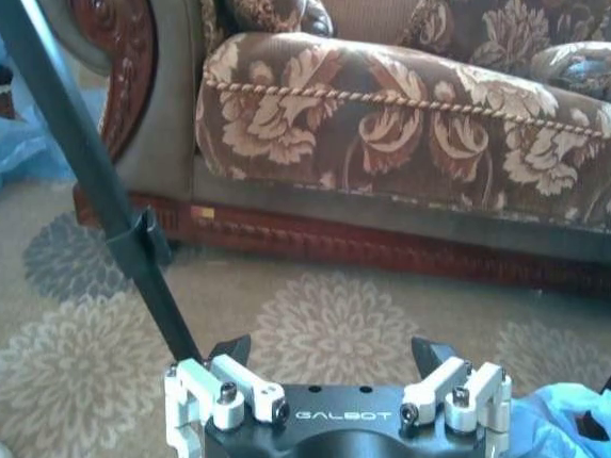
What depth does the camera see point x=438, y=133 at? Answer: about 72.7 cm
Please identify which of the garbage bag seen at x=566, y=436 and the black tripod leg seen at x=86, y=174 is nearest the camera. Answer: the black tripod leg
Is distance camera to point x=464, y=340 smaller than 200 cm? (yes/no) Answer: yes
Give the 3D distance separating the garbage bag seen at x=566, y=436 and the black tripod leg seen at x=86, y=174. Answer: about 55.9 cm
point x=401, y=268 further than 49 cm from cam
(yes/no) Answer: yes
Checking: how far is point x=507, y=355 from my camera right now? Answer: about 90.6 cm
